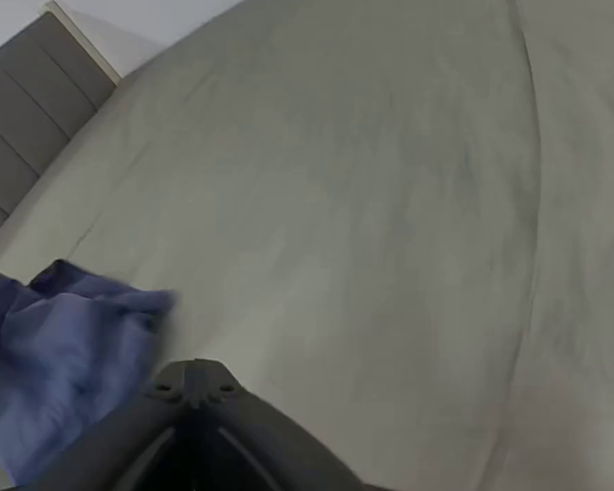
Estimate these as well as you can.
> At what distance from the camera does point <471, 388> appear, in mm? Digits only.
163
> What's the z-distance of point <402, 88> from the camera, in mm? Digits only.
322
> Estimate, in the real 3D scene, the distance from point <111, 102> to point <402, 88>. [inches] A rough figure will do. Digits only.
37
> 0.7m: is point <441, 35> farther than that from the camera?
no
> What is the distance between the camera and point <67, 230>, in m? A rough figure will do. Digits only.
0.49
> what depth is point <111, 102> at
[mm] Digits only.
965
